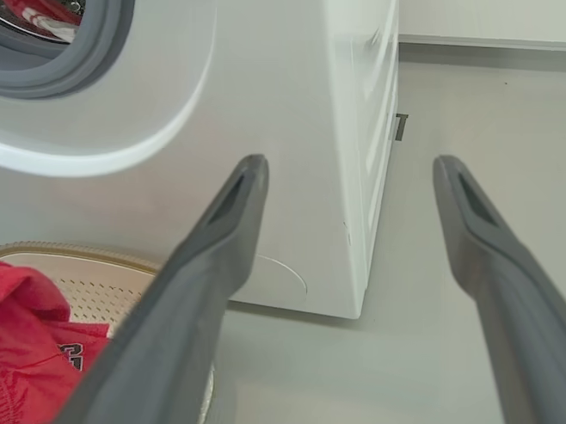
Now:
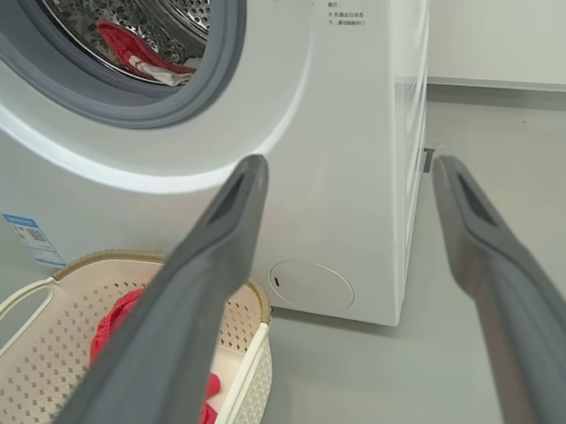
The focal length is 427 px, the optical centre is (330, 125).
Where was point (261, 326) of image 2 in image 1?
hidden
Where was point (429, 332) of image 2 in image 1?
[395, 322]
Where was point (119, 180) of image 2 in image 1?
[20, 160]
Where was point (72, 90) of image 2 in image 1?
out of view
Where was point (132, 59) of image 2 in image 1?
[27, 12]
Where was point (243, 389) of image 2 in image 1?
hidden
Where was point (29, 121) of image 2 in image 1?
out of view
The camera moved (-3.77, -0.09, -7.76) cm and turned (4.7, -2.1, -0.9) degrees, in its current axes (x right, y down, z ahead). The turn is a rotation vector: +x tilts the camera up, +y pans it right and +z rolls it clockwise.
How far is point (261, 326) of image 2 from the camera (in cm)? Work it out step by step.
Same point in image 1: hidden, so can't triangulate
Depth by eye ≈ 38.1 cm
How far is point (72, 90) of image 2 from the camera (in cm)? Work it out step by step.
Same point in image 1: out of view, so can't triangulate
Depth by eye ≈ 43.5 cm
